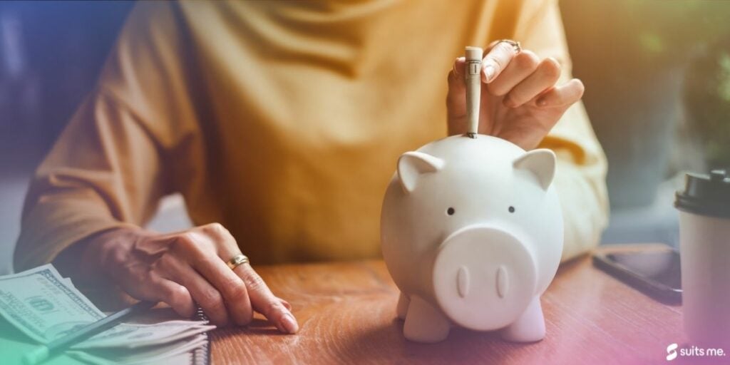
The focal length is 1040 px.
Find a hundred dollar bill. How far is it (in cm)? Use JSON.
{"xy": [145, 335], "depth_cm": 75.9}
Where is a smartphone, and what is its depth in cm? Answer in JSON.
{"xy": [645, 270], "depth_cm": 95.5}
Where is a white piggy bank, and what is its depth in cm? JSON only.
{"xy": [473, 237], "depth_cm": 70.0}
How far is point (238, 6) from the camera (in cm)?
104.5
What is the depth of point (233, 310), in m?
0.800
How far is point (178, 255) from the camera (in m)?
0.826
